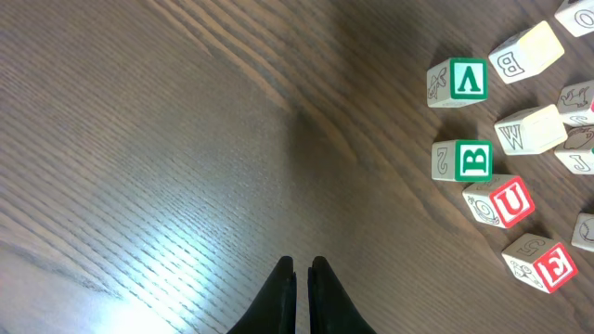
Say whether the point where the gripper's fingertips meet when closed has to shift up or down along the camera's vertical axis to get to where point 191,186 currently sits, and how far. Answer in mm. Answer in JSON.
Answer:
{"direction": "up", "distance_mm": 20}

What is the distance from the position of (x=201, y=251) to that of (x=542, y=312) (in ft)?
0.969

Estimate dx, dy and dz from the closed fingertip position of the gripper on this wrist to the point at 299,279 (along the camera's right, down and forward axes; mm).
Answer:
(1, 53, 138)

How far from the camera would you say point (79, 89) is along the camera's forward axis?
210mm

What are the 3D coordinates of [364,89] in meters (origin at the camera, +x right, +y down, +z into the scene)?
(0.051, -0.062, 0.238)

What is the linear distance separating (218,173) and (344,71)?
12.4cm

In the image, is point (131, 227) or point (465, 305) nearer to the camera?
point (131, 227)

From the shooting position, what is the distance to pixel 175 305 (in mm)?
221

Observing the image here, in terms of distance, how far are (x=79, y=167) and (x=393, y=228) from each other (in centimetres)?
23.8

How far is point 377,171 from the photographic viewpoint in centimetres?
24.0

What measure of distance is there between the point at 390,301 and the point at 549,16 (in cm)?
28.1

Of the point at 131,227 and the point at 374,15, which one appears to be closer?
the point at 131,227

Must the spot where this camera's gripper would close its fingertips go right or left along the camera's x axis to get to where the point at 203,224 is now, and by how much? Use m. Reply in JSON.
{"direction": "left", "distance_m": 0.070}

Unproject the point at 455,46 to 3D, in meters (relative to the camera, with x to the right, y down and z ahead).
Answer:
(0.130, -0.100, 0.248)

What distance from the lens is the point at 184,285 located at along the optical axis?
221 millimetres

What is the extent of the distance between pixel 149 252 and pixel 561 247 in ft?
1.018

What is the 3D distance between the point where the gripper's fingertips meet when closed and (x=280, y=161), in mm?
140

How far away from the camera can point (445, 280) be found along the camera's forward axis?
0.249 m

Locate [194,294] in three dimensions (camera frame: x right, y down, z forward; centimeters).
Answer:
(-7.8, 9.4, 22.3)

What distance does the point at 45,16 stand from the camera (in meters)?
0.207

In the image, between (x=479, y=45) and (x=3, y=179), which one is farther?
(x=479, y=45)

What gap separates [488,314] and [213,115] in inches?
11.04

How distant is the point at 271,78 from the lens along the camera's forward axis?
22.8cm

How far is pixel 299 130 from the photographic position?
23.2cm

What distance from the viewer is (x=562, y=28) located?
0.859 feet
